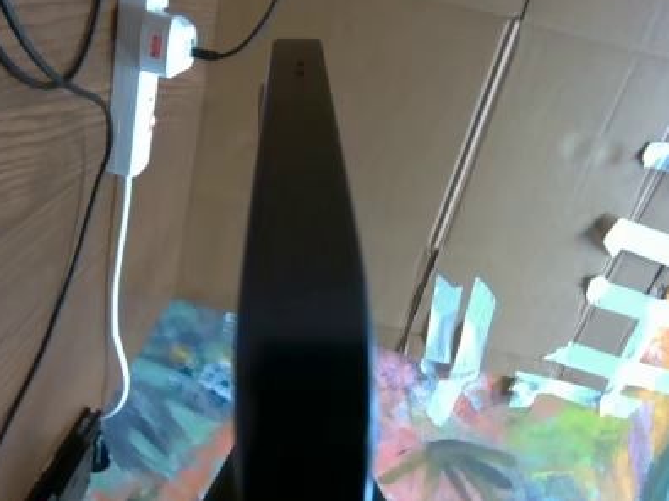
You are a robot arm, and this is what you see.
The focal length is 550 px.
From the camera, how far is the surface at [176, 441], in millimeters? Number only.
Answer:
1147
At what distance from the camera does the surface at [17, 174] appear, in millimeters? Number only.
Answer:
347
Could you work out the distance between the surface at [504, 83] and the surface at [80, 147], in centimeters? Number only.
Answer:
67.9
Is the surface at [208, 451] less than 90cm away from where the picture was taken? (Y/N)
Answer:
N
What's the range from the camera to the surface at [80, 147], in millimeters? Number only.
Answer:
435
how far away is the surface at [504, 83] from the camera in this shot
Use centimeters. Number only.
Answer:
88.7
